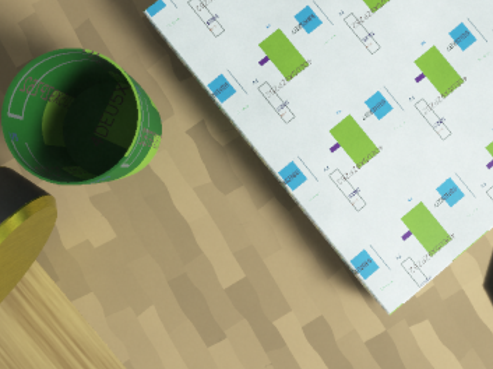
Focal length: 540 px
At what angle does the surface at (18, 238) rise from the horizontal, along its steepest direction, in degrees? 90 degrees
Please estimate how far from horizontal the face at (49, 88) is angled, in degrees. 88 degrees
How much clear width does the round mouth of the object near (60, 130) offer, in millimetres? 61 mm
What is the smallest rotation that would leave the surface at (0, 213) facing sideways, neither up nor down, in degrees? 43 degrees
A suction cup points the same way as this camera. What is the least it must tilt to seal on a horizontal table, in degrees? 1 degree
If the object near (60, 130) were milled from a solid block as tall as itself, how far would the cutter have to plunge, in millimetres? 71 mm
